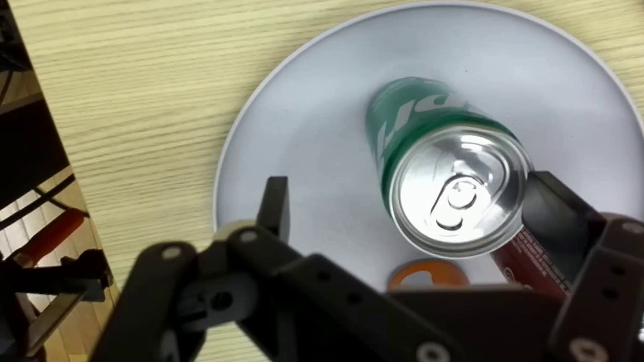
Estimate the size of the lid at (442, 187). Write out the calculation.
Real size ≈ 4.9 cm
Edge pixels: (392, 179), (521, 201)
Size in the image = sqrt((521 - 392)^2 + (201 - 179)^2) = 131 px
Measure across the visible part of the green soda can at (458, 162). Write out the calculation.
Real size ≈ 5.2 cm
Edge pixels: (380, 182), (521, 146)
Size in the image = sqrt((521 - 380)^2 + (182 - 146)^2) = 146 px
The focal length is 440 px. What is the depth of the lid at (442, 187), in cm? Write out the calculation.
Depth = focal length * real size / size in the image = 440 * 4.9 / 131 = 16.5 cm
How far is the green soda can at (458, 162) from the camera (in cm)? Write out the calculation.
Depth = focal length * real size / size in the image = 440 * 5.2 / 146 = 15.7 cm
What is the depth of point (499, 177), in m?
0.159
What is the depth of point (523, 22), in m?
0.231
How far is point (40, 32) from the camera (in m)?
0.254
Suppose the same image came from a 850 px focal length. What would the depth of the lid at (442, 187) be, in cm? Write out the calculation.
Depth = focal length * real size / size in the image = 850 * 4.9 / 131 = 31.8 cm
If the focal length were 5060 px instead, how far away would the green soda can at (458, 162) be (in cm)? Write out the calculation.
Depth = focal length * real size / size in the image = 5060 * 5.2 / 146 = 180.2 cm
